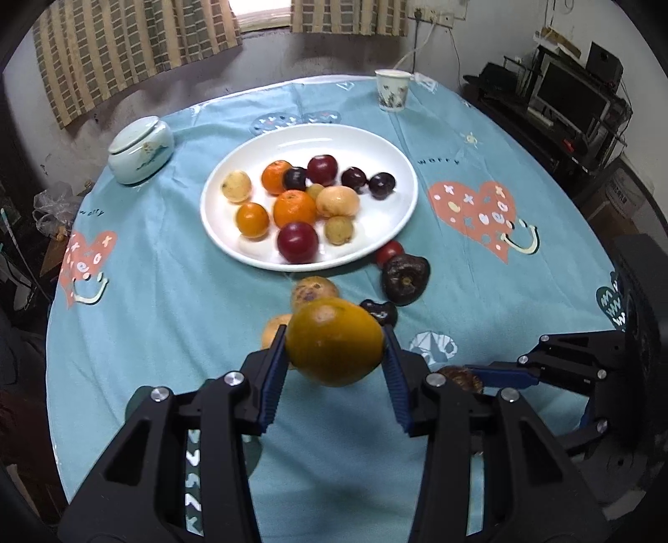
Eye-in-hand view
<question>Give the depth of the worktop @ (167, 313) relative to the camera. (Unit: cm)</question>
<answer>Approximately 22.0 centimeters.</answer>
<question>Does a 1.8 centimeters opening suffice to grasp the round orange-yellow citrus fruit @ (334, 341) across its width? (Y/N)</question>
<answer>N.</answer>
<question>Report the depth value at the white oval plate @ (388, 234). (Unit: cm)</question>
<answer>Its depth is about 22.8 centimeters.</answer>
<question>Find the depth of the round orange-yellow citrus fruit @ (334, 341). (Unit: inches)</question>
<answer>Around 3.6 inches.</answer>
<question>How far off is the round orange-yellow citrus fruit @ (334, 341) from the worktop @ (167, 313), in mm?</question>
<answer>Somewhere around 215 millimeters.</answer>
